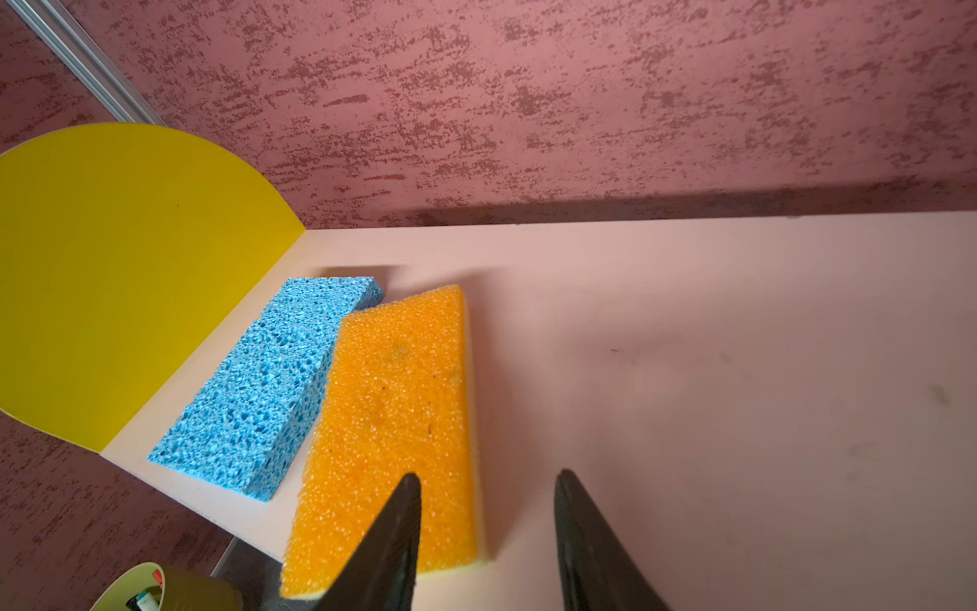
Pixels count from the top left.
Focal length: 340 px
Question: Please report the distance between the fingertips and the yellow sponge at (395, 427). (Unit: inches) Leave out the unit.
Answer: 2.1

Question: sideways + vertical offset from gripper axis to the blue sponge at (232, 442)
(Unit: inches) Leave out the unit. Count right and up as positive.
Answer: -4.6, -1.7

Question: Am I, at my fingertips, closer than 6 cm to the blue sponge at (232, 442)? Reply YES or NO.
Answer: NO

